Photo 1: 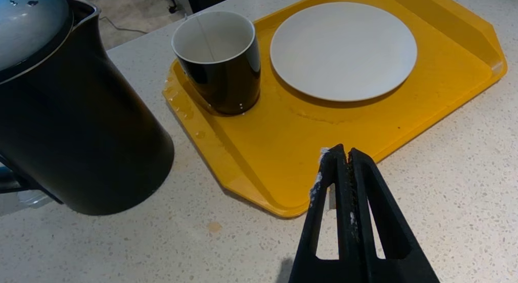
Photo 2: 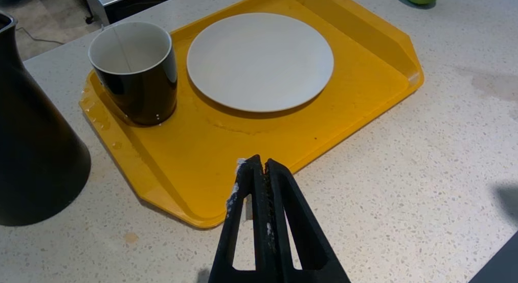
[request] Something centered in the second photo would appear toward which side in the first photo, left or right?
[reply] right
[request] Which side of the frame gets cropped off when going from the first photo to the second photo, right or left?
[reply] left
